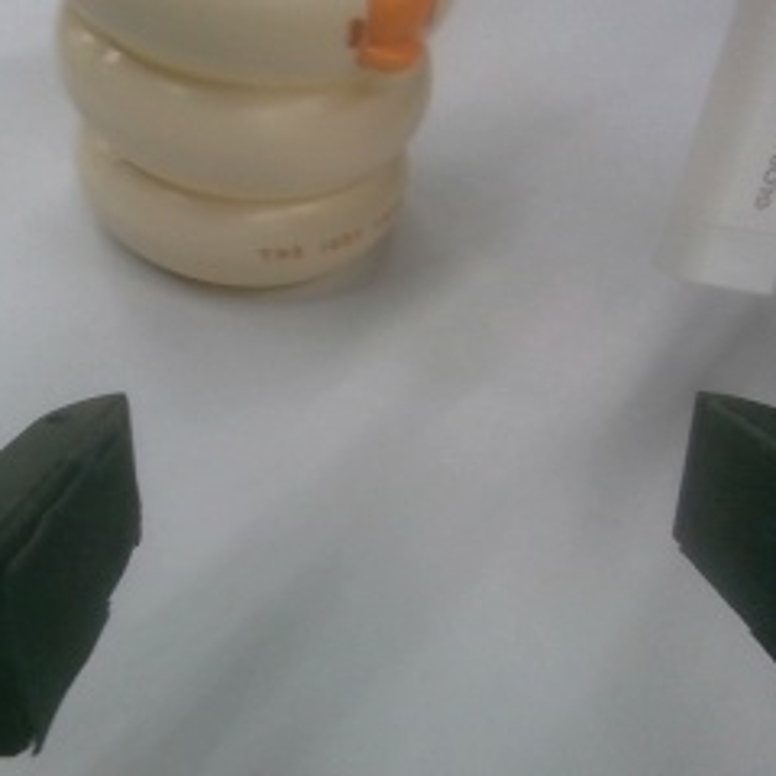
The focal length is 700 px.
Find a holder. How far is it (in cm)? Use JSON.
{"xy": [244, 147], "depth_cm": 16.7}
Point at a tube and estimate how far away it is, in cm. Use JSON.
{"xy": [771, 147], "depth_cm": 12.9}
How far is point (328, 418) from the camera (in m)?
0.189
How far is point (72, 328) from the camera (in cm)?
19.4
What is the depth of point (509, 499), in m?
0.183
